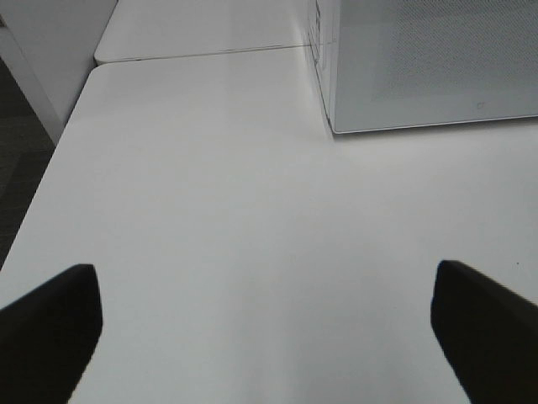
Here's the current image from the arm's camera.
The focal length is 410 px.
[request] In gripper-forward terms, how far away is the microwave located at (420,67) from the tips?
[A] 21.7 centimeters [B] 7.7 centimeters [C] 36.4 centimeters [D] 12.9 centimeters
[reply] [C]
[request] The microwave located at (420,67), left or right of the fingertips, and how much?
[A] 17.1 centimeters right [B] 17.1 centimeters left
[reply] [A]
